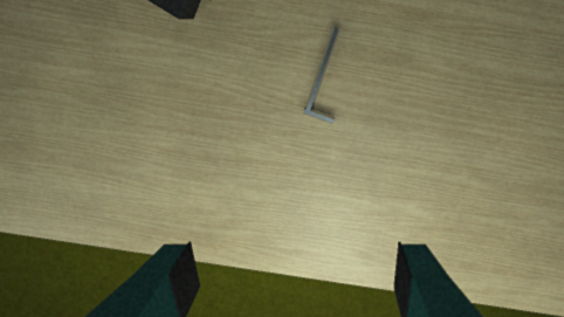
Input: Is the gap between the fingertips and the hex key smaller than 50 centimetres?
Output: Yep
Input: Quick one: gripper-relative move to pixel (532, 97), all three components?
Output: 19.4 centimetres right, 0.2 centimetres up and 23.7 centimetres forward, gripper frame.
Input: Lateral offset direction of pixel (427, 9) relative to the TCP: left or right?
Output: That's right.
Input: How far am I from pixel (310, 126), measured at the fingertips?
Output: About 23.8 centimetres from pixel (310, 126).
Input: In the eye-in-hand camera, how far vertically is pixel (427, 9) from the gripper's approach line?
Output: Shift 7.2 centimetres up to line up.
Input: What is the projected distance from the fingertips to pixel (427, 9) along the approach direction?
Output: It's 23.7 centimetres.
